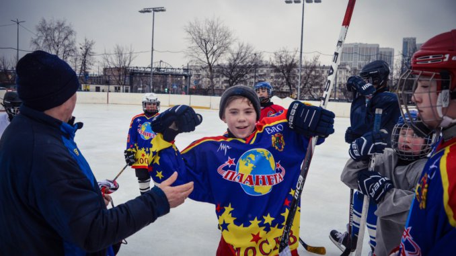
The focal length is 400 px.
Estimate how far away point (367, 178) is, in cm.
209.3
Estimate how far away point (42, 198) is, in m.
1.426
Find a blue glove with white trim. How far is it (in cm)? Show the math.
Location: (368, 145)
Edges: (350, 155), (387, 134)
Apparent size = sqrt((387 - 350)^2 + (155 - 134)^2) = 43 px
Real size: about 23.3 cm
Distance from the camera = focal length * real size / apparent size = 400 * 23.3 / 43 = 216.7 cm
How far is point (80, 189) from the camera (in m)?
1.455
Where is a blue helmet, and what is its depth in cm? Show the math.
Location: (409, 139)
Edges: (401, 115), (417, 159)
Apparent size = sqrt((417 - 401)^2 + (159 - 115)^2) = 47 px
Real size: about 24.6 cm
Distance from the camera = focal length * real size / apparent size = 400 * 24.6 / 47 = 209.4 cm
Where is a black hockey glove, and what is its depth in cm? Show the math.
Location: (175, 121)
Edges: (152, 128), (200, 115)
Apparent size = sqrt((200 - 152)^2 + (128 - 115)^2) = 50 px
Real size: about 25.0 cm
Distance from the camera = focal length * real size / apparent size = 400 * 25.0 / 50 = 200.0 cm
